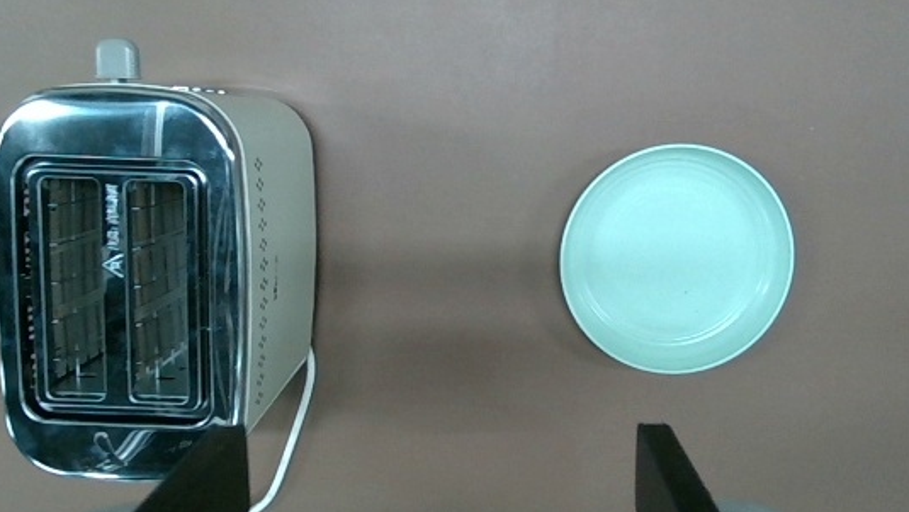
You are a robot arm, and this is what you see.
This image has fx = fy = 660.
[INFO] left or right the silver toaster at (153, 206): left
[INFO] sideways move to the mint-green plate at (678, 240): right by 17.7 cm
[INFO] the mint-green plate at (678, 240) distance along gripper axis: 41.0 cm
